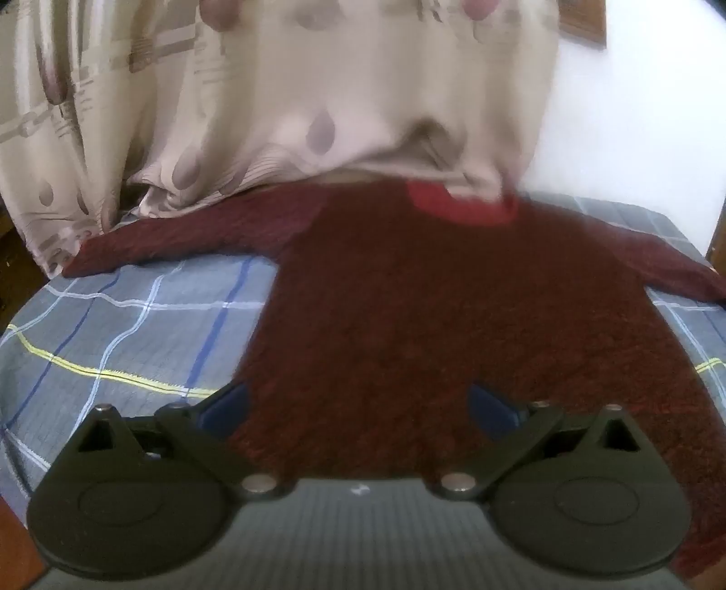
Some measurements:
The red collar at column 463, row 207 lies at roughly 46.4 cm from the camera.
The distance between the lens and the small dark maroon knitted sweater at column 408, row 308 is 29.4 cm.
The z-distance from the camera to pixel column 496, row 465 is 6.4 cm.
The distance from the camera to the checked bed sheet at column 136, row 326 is 30.3 cm.
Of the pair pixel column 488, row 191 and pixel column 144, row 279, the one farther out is pixel column 488, row 191.
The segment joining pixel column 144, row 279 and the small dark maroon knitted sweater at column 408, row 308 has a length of 32.5 cm.
